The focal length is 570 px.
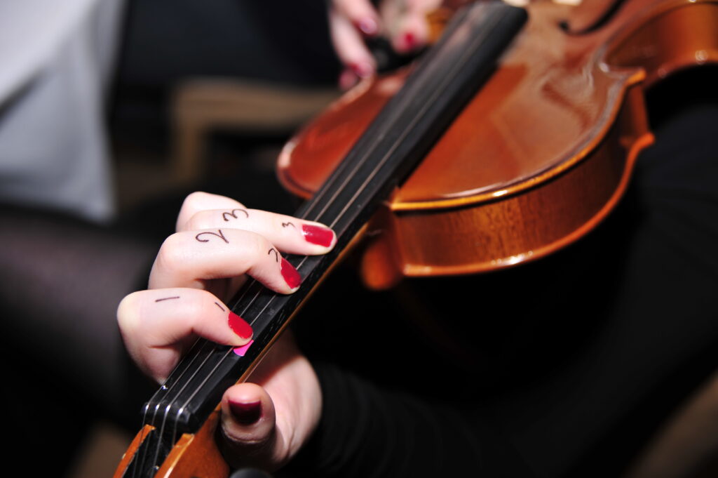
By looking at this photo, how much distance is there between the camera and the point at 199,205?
1.21ft

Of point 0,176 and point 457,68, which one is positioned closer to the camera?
point 457,68

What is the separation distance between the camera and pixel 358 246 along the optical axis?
40 cm

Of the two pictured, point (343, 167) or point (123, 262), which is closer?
point (343, 167)

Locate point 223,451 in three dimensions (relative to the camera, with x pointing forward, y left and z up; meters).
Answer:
(0.31, 0.07, -0.11)

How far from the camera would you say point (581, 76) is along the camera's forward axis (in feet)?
1.65

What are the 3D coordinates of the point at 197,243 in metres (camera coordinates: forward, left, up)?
(0.32, 0.09, 0.00)

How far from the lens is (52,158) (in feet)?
2.76

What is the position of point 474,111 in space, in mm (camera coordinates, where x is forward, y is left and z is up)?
(485, -98, 108)

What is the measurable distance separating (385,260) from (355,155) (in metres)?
0.08

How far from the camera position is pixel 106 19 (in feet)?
3.00

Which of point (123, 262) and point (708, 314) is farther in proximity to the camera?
point (123, 262)

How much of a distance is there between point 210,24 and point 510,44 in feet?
3.66

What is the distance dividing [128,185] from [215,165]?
23 centimetres

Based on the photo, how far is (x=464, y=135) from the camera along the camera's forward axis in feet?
1.49

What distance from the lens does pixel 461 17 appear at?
24.0 inches

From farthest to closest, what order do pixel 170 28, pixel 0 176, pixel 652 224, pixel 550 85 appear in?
pixel 170 28 > pixel 0 176 > pixel 652 224 > pixel 550 85

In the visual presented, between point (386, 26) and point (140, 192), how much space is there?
0.97 meters

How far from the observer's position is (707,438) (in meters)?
0.61

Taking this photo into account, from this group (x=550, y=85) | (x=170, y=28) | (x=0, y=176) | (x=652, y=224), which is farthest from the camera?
(x=170, y=28)

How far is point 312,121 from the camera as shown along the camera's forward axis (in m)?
0.64

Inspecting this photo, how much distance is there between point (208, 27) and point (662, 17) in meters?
1.22

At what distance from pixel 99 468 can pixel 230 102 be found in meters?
0.96
